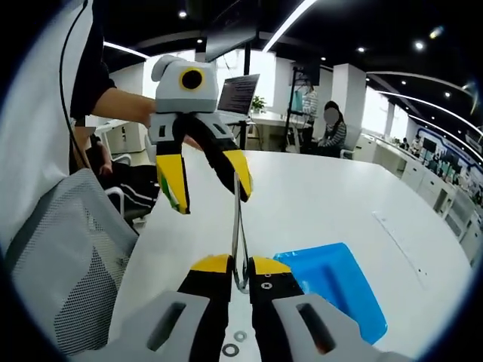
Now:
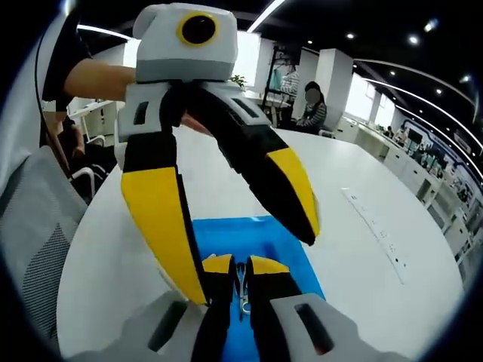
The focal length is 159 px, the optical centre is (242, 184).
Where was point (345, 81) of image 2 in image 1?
[360, 96]
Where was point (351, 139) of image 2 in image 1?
[370, 157]
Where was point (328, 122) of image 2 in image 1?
[348, 141]
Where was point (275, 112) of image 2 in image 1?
[297, 134]
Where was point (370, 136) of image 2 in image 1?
[388, 150]
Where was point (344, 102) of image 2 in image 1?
[360, 117]
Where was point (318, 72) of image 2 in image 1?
[333, 89]
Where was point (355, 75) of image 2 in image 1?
[368, 88]
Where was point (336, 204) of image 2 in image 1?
[370, 227]
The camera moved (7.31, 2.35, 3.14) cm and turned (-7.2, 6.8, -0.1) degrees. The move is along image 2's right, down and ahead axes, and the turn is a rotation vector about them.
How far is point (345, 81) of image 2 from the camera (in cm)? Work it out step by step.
Same point in image 1: (360, 96)
Lens distortion: too large to triangulate
Depth: about 286.9 cm
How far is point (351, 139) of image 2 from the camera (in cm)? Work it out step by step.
Same point in image 1: (370, 157)
Lens distortion: too large to triangulate
Depth: about 243.1 cm
